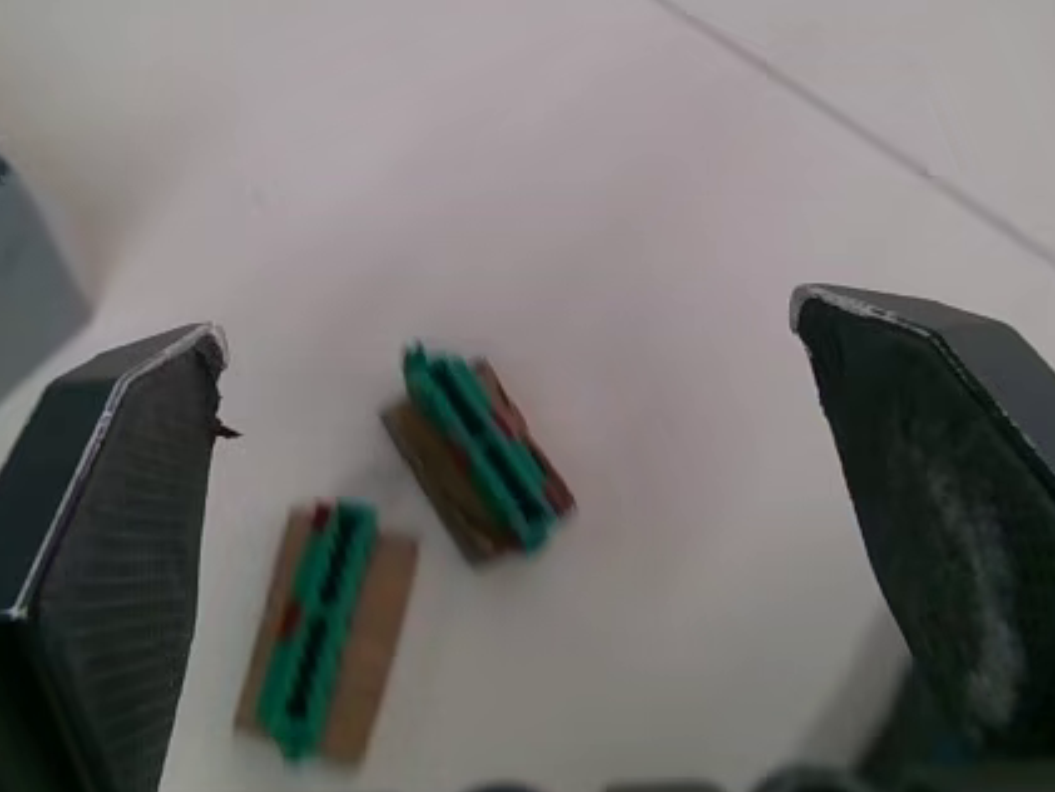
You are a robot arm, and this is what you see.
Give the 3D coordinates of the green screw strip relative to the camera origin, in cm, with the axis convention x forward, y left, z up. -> (17.3, 2.6, -7.1)
